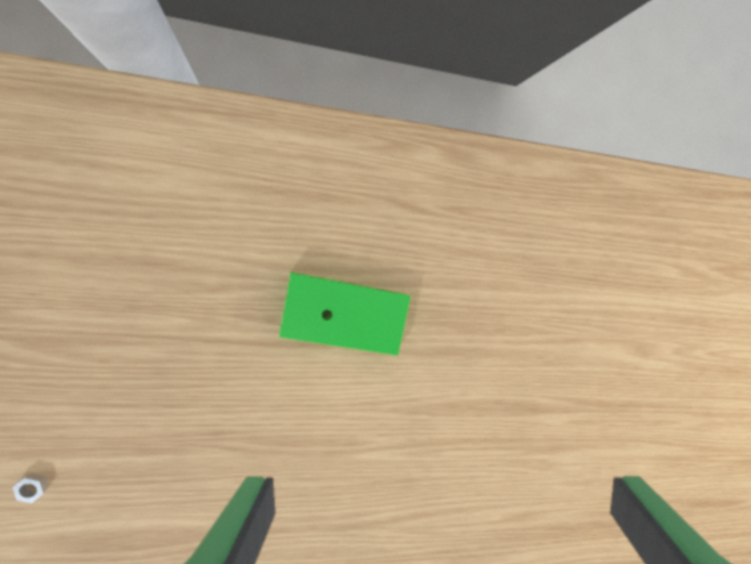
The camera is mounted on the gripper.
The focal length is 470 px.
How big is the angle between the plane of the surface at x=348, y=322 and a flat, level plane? About 0 deg.
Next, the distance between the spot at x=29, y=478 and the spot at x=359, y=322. About 24.8 centimetres.
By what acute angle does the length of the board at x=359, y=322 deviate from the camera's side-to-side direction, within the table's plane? About 12 deg.
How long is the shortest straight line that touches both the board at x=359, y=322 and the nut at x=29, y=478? About 18.7 centimetres.
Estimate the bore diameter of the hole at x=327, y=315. About 0.8 centimetres.
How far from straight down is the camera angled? About 13 deg.
